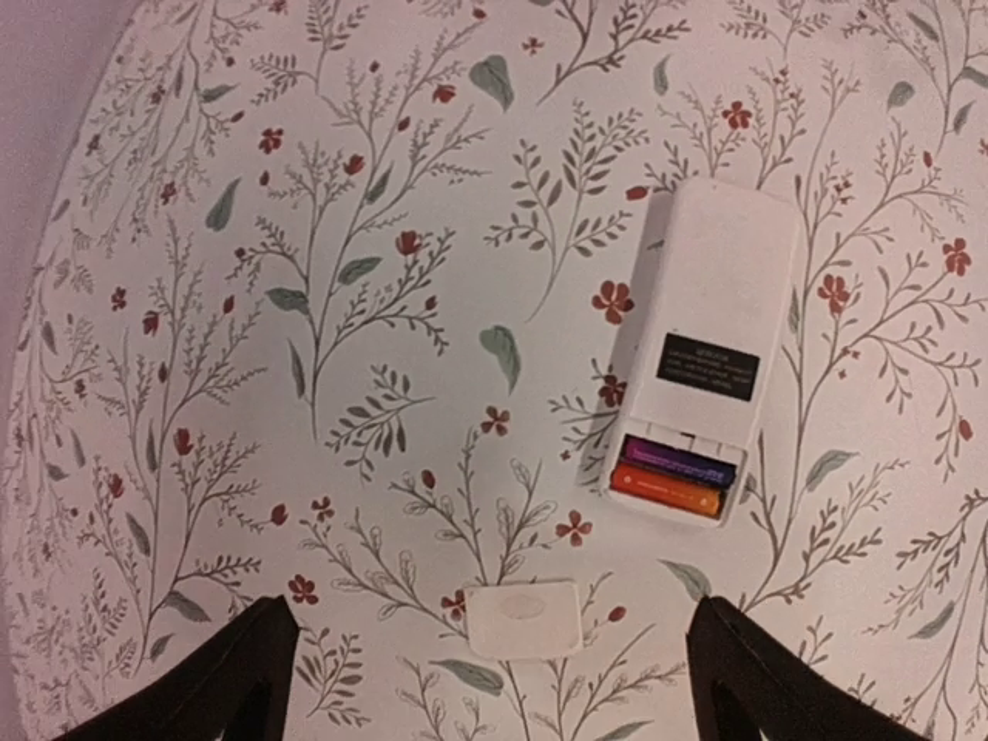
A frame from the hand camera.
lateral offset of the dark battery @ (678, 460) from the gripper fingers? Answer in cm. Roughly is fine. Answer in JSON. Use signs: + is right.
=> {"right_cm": 7}
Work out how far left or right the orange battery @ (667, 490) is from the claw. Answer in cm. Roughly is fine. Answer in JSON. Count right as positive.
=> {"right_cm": 7}
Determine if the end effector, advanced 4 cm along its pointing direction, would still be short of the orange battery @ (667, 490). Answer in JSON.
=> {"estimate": true}
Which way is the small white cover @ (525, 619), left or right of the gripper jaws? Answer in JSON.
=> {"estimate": "right"}
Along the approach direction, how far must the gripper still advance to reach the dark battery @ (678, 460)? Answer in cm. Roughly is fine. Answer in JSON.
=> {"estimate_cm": 9}
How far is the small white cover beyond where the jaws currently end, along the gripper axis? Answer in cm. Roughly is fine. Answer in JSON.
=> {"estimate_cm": 8}
